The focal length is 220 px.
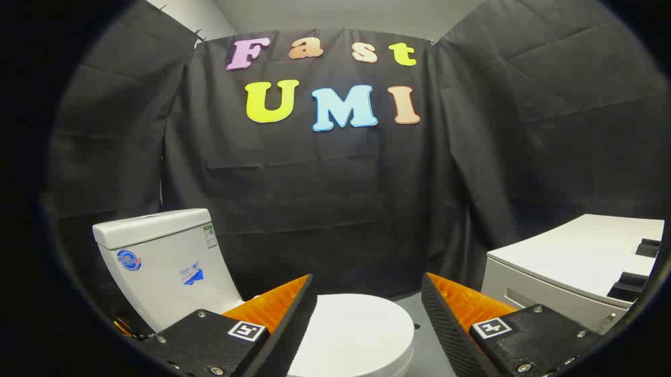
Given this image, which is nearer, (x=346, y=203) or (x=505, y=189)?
(x=505, y=189)

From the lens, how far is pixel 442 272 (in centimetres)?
113.4

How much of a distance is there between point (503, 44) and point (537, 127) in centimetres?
58.9

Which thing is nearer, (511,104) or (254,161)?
(511,104)

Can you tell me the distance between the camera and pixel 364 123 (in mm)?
1276

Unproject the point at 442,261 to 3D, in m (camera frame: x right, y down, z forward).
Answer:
(0.639, 0.527, 1.171)

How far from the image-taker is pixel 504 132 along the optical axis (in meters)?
0.743

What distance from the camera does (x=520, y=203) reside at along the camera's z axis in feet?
2.128

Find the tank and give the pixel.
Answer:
(164, 265)

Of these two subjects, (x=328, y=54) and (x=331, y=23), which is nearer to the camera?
(x=328, y=54)

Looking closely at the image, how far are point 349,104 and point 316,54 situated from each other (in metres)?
0.585

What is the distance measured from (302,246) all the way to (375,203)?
494mm

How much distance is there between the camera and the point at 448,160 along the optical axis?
1.208 metres

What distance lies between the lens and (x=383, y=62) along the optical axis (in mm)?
1369

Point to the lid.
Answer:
[355, 339]

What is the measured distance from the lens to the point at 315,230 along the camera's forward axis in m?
1.181

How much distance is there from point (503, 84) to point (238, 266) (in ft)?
5.838

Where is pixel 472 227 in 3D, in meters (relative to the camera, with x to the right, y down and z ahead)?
(0.673, 0.230, 0.928)

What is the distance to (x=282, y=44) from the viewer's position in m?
1.296
